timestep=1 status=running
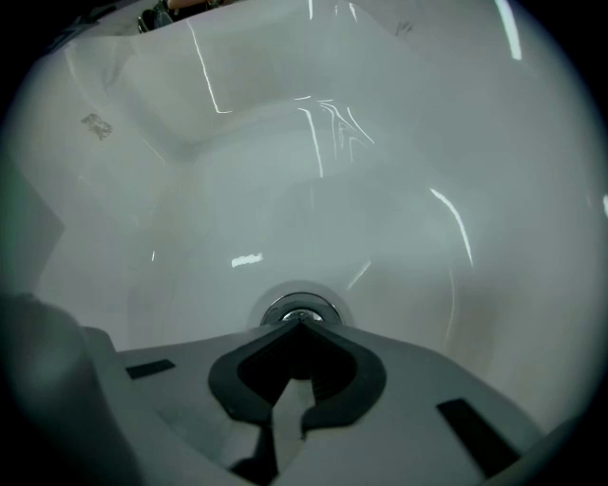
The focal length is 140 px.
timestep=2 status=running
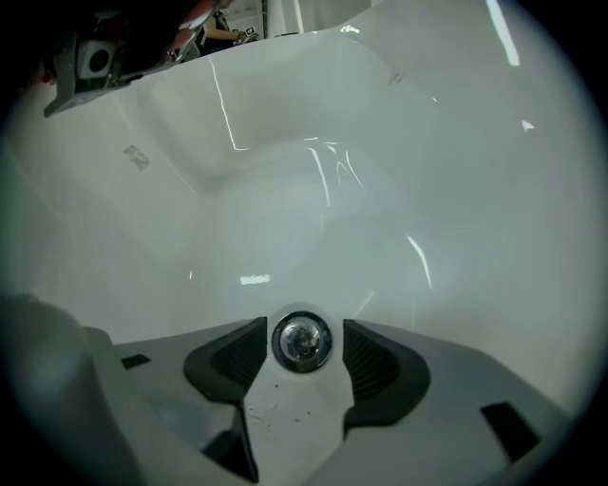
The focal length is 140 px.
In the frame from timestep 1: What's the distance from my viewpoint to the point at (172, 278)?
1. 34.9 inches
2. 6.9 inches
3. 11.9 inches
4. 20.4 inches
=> 2
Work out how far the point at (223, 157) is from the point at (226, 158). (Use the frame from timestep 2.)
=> 0.4 inches
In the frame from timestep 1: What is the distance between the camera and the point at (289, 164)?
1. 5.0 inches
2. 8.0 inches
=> 2
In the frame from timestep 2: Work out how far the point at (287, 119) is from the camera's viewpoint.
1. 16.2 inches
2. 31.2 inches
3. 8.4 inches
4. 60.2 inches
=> 1
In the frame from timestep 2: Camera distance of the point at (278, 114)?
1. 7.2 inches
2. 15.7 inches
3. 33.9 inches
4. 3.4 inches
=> 2
